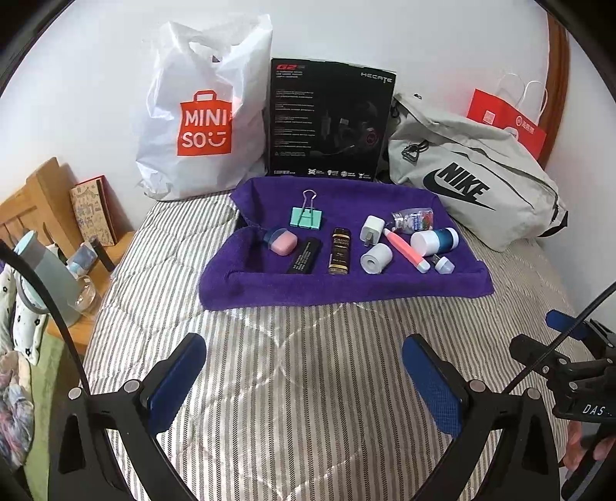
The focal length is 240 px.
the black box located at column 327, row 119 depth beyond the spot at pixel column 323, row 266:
6cm
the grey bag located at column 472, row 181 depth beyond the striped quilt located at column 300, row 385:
11cm
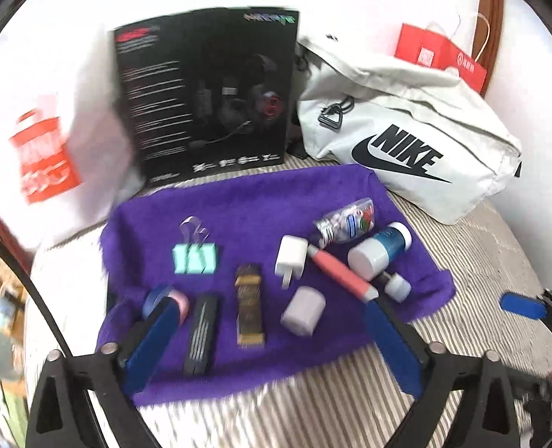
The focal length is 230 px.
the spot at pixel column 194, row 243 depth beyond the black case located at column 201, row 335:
7cm
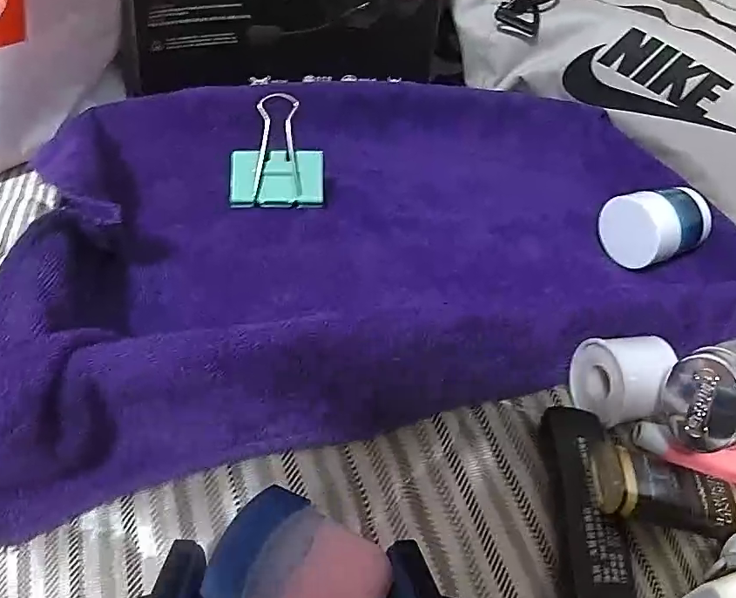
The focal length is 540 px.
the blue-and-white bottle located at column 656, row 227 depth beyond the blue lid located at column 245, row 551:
13cm
